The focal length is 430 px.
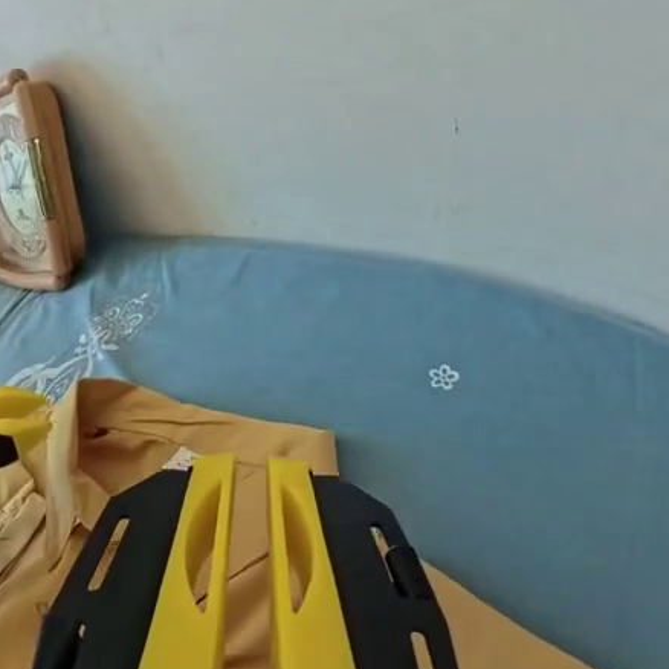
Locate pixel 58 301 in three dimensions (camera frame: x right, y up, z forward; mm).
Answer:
(-494, 90, 690)

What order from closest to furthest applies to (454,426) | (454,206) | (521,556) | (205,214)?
(521,556) → (454,426) → (454,206) → (205,214)

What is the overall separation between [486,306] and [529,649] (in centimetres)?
33.8

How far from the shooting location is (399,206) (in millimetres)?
517

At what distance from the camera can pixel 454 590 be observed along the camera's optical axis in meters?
0.235

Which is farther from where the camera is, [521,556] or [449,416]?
[449,416]

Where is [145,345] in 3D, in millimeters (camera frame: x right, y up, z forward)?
(-240, -6, 519)

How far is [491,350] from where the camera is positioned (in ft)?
1.354

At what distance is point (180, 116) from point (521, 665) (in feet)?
2.332

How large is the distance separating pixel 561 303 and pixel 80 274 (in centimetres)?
78.2

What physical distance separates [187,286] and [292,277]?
161 mm

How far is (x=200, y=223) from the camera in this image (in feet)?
2.295

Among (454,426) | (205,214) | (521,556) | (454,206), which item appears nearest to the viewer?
(521,556)

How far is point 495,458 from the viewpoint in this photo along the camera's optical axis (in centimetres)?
32.7

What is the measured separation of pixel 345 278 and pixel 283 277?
0.279 feet

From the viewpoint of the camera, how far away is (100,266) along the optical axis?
2.421ft

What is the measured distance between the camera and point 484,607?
0.737 ft

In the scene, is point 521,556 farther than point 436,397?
No

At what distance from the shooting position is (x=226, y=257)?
2.100 ft

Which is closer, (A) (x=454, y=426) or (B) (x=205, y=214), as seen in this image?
(A) (x=454, y=426)

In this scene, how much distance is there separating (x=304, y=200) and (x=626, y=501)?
49.4 cm

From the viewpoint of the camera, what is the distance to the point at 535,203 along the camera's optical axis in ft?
1.412

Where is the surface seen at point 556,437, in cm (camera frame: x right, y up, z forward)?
(18.9, -7.3, 33.2)
